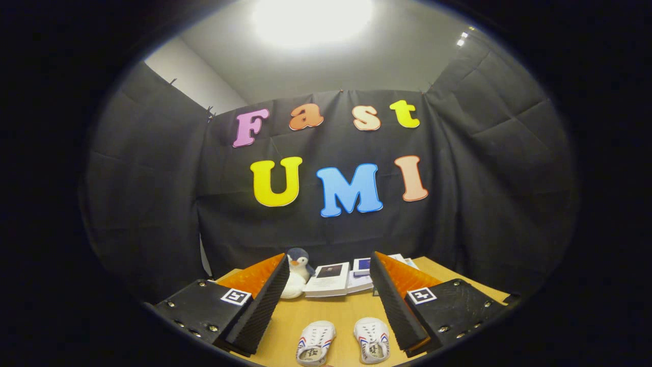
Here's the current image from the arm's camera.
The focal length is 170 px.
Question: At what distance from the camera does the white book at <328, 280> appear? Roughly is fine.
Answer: about 22 in

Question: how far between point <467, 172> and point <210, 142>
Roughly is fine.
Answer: about 68 in

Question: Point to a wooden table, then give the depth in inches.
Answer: <336, 314>, 16 in

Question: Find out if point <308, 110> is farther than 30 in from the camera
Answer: yes

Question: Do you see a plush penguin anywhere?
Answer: yes

